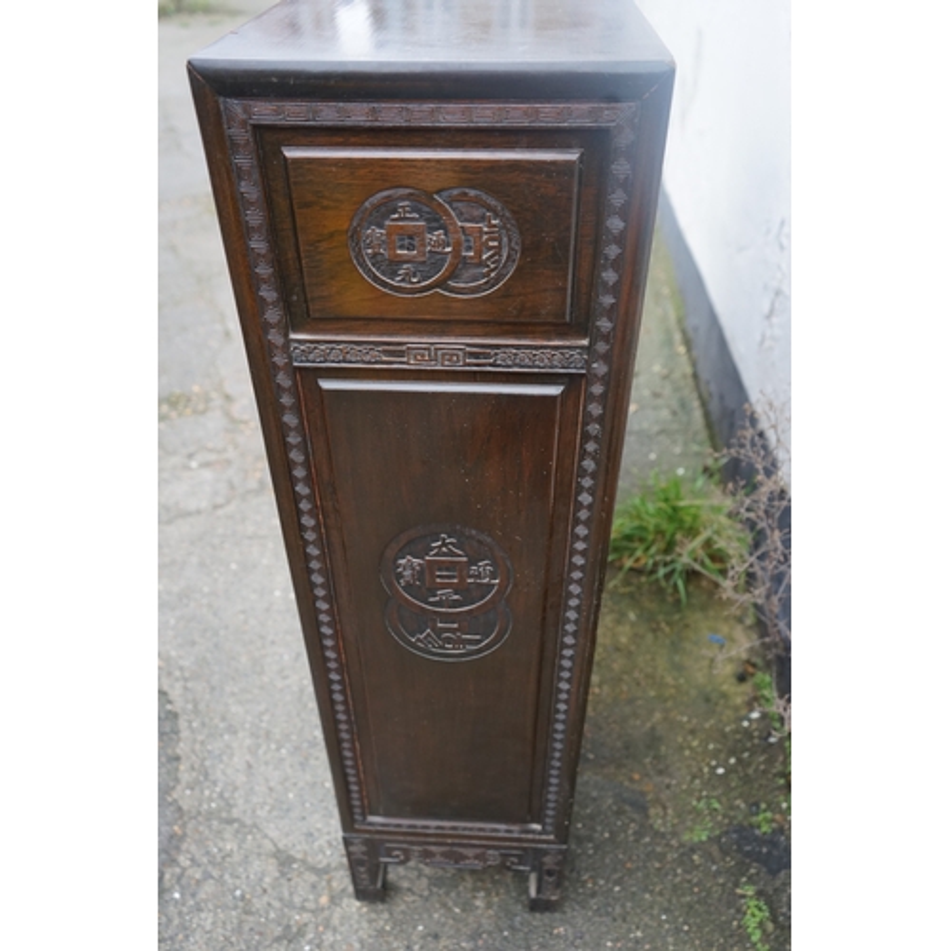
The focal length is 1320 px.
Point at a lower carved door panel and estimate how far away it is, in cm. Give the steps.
Location: (447, 582)
Edge pixels: (436, 373), (459, 822)
Size in the image = √((459 - 436)² + (822 - 373)²) = 450 px
Actual size ≈ 48.8 cm
Distance from the camera = focal length · actual size / size in the image = 1320 · 48.8 / 450 = 143.1 cm
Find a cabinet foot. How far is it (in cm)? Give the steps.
Location: (366, 870)
Edge pixels: (356, 837), (375, 900)
Size in the image = √((375 - 356)² + (900 - 837)²) = 66 px
Actual size ≈ 8.7 cm
Distance from the camera = focal length · actual size / size in the image = 1320 · 8.7 / 66 = 174.0 cm
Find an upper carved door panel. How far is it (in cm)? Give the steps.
Location: (436, 234)
Edge pixels: (280, 231), (592, 234)
Size in the image = √((592 - 280)² + (234 - 231)²) = 312 px
Actual size ≈ 28.5 cm
Distance from the camera = focal length · actual size / size in the image = 1320 · 28.5 / 312 = 120.6 cm
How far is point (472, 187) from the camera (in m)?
1.178
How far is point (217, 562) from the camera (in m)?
2.468
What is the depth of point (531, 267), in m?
1.214
